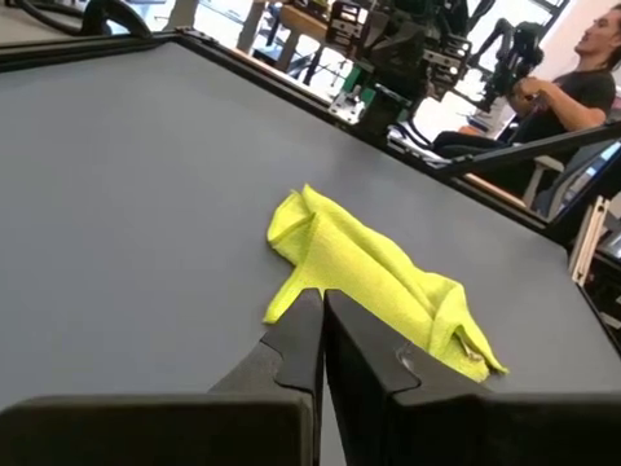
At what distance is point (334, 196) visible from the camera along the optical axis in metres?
0.511

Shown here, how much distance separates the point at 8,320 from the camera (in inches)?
7.84

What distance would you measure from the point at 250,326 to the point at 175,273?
0.063 m

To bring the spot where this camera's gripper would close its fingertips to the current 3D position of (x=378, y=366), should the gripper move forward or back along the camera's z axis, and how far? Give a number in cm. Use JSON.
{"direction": "back", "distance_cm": 4.3}

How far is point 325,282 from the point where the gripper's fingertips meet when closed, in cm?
21.5

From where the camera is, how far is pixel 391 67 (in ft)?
1.786

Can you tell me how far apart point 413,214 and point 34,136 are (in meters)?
0.448

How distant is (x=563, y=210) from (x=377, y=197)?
42.2 centimetres

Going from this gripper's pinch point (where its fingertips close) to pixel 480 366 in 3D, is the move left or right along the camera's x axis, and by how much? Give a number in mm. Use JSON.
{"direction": "right", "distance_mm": 134}

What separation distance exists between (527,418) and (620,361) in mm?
599

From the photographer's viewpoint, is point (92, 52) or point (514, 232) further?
point (514, 232)

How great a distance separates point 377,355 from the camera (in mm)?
70

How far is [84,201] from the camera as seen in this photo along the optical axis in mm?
297

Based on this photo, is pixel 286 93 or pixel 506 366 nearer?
pixel 506 366

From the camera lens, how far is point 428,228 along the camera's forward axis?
565 millimetres

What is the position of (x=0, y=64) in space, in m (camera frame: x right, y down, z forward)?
(-0.301, -0.164, 0.385)

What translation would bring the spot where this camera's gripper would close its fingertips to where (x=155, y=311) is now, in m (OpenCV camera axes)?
(-0.097, 0.027, 0.139)

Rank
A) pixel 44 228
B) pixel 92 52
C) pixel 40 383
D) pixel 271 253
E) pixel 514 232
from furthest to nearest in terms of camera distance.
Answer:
pixel 514 232 → pixel 92 52 → pixel 271 253 → pixel 44 228 → pixel 40 383

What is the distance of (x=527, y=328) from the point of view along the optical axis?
0.467m

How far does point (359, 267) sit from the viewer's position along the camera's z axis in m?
0.326

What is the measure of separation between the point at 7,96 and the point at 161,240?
0.213 m

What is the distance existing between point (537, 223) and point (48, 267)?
79.7 centimetres

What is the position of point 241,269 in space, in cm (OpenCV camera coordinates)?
(-5.4, 2.8, 31.9)

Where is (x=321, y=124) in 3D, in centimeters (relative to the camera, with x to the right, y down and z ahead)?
(1.7, -18.3, 71.4)

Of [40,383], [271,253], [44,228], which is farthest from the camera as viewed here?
[271,253]

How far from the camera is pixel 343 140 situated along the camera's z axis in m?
0.702

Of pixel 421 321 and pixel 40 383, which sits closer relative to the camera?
pixel 40 383
